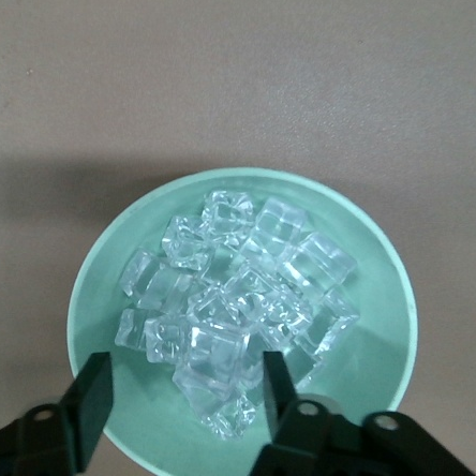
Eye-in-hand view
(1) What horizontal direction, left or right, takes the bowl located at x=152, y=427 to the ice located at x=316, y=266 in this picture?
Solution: right
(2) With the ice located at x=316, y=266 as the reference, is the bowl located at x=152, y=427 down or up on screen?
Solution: down
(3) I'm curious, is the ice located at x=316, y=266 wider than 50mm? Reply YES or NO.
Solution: NO
